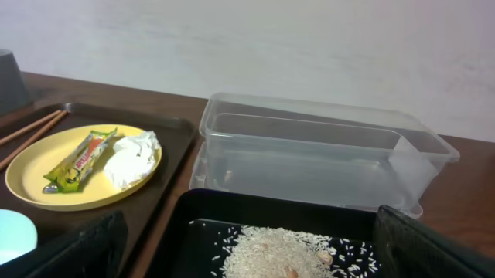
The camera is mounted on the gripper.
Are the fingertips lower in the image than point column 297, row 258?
No
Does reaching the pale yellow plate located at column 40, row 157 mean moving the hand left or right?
Left
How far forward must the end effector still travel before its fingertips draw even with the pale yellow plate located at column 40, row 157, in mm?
Approximately 236 mm
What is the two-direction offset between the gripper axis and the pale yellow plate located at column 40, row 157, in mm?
293 mm left, then 102 mm down
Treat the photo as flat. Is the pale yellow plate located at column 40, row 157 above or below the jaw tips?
Above
